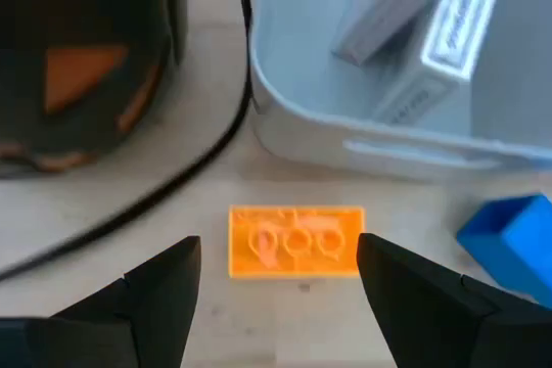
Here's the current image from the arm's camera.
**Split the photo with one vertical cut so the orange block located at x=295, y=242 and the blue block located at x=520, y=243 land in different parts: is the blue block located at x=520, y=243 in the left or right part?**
right

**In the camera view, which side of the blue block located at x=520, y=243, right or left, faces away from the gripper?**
right

